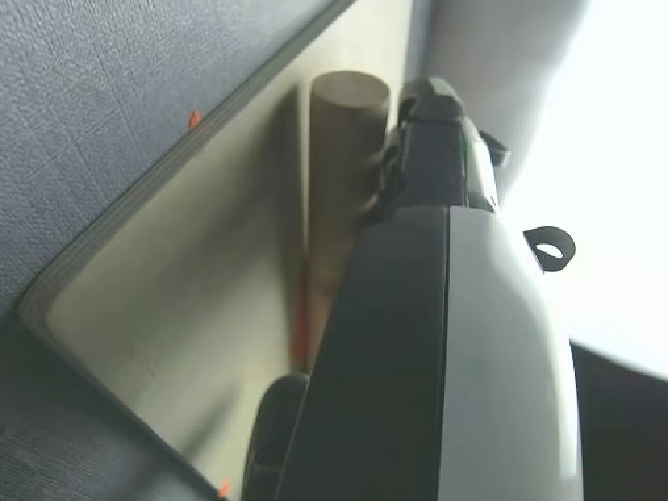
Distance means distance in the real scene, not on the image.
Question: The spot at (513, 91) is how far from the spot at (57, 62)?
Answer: Approximately 0.325 meters.

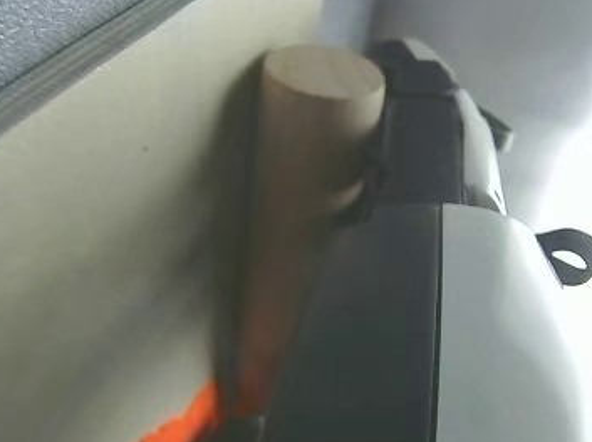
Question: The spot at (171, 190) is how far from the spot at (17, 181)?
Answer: Approximately 0.038 meters.

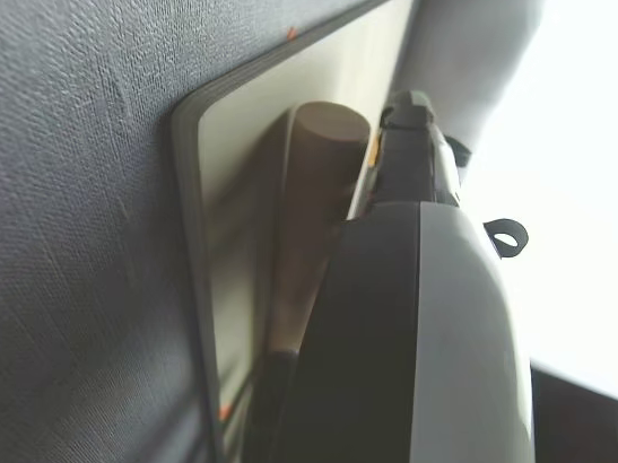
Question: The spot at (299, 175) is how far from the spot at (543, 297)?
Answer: Approximately 0.488 meters.

